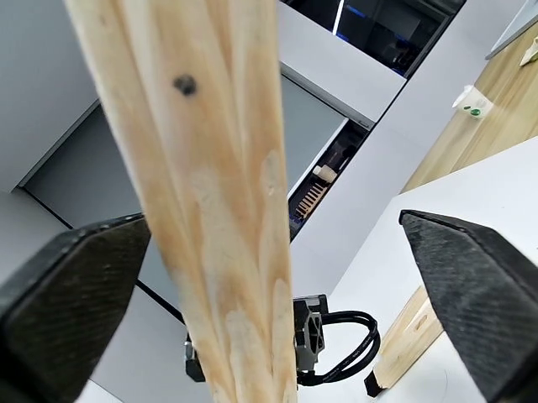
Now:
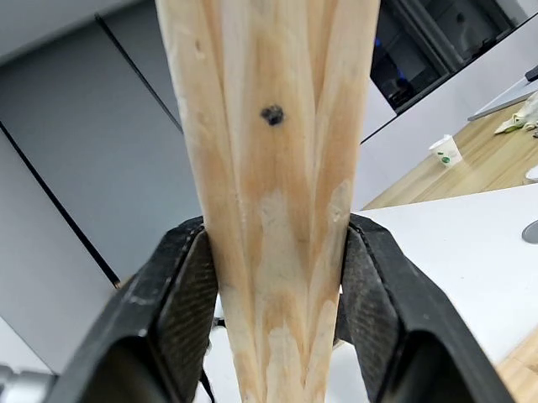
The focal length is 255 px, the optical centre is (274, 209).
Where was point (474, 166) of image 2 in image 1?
[510, 109]
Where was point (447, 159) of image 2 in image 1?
[477, 111]
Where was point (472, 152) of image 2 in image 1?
[502, 94]
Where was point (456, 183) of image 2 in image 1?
[496, 134]
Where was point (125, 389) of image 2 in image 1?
on the gripper
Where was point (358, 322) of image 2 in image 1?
on the gripper
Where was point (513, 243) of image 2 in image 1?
out of view
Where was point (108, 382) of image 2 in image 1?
on the gripper
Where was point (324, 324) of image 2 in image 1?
on the gripper
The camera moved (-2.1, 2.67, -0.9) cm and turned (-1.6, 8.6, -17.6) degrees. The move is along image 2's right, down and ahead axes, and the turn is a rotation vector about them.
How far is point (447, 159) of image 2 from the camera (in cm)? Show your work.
Match in image 1: (477, 111)
Lens distortion: small
Without the rotation = (477, 111) rotated by (1.6, -8.6, 17.6) degrees = (441, 168)
Parallax in y = 168 - 159 = 9 px, too small to triangulate
Estimated depth ~ 85.0 cm
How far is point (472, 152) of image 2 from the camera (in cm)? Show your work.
Match in image 1: (502, 94)
Lens distortion: small
Without the rotation = (502, 94) rotated by (1.6, -8.6, 17.6) degrees = (464, 161)
Parallax in y = 161 - 152 = 9 px, too small to triangulate
Estimated depth ~ 82.1 cm
